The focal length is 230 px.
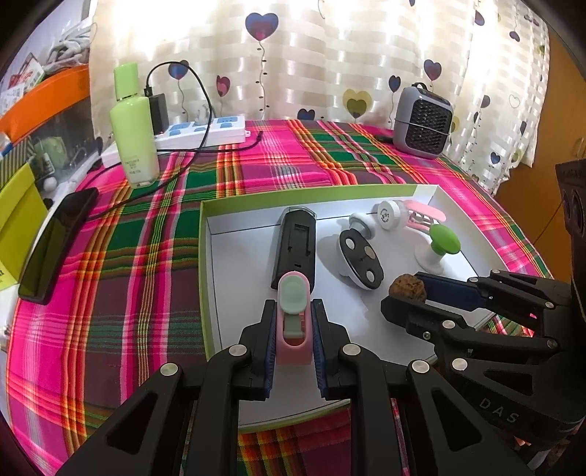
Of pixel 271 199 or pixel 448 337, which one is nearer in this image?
pixel 448 337

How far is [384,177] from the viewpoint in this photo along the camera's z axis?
0.266 meters

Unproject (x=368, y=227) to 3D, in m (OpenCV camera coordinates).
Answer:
(0.059, -0.016, 0.168)

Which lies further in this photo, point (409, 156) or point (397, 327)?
point (409, 156)

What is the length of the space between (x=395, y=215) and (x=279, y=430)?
0.594ft

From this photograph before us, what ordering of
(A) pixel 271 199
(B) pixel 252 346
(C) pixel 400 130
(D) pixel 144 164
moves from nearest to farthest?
1. (B) pixel 252 346
2. (A) pixel 271 199
3. (D) pixel 144 164
4. (C) pixel 400 130

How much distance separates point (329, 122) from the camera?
425 mm

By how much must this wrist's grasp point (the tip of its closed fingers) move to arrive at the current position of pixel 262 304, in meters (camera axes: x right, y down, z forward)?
(-0.019, 0.001, 0.011)

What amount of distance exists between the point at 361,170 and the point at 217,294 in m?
0.241

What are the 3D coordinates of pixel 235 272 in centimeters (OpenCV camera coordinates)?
(-4.1, 1.7, 15.6)

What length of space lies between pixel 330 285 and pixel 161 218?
16.5cm

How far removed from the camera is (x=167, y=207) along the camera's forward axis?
7.85 inches

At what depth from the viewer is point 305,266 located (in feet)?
0.463

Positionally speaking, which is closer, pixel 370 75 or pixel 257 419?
pixel 257 419

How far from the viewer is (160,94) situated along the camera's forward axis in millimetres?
250

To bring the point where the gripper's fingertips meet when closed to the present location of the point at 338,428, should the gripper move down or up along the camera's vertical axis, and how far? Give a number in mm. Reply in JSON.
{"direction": "down", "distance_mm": 64}

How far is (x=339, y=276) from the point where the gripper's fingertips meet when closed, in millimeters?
49

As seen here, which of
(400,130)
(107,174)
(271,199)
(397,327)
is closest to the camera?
(397,327)

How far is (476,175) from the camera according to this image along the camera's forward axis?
0.659m

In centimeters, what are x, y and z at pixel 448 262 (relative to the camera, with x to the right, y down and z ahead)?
(15.1, 1.3, 18.0)

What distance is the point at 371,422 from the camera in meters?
0.045

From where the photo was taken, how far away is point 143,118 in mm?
176

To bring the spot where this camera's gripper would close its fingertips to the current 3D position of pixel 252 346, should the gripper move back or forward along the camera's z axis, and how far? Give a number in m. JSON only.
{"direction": "back", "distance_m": 0.048}

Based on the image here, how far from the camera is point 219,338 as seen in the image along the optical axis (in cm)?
11.9

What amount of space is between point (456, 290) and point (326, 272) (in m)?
0.094

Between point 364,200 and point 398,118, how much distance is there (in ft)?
0.846

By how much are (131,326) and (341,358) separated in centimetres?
13.7
